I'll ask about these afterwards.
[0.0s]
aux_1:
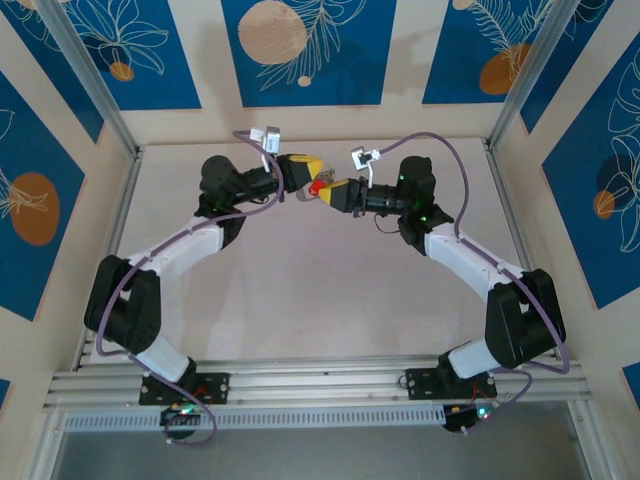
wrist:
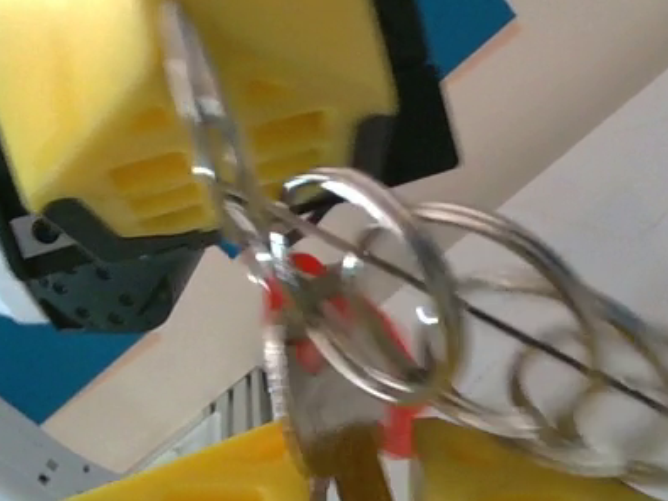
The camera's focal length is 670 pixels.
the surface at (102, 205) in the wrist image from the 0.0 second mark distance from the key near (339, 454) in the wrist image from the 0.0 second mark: 4.3 centimeters
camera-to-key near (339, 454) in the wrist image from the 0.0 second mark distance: 7.2 centimeters
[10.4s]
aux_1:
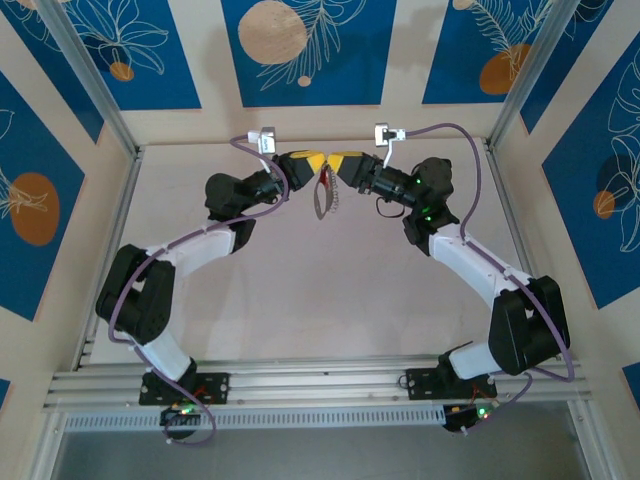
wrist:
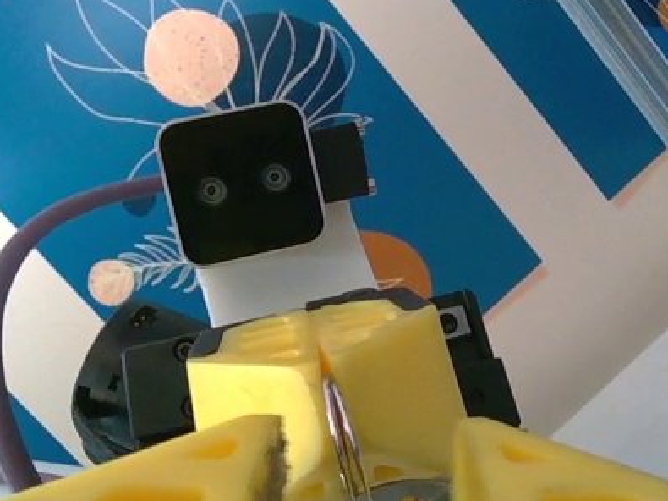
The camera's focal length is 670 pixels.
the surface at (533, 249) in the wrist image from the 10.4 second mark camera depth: 76.9 centimeters
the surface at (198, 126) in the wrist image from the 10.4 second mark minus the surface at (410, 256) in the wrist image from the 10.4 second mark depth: -57.2 centimeters
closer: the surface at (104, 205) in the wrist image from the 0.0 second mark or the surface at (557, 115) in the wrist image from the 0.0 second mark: the surface at (104, 205) in the wrist image from the 0.0 second mark
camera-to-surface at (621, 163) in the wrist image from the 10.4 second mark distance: 76.9 centimeters
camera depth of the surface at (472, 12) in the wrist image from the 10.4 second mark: 73.1 centimeters
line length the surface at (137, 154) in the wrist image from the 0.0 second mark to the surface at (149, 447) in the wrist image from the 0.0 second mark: 84.6 centimeters
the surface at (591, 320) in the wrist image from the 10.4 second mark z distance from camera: 78.6 centimeters
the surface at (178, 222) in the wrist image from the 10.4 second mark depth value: 18.3 centimeters
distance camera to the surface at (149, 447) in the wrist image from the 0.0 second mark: 85.4 centimeters
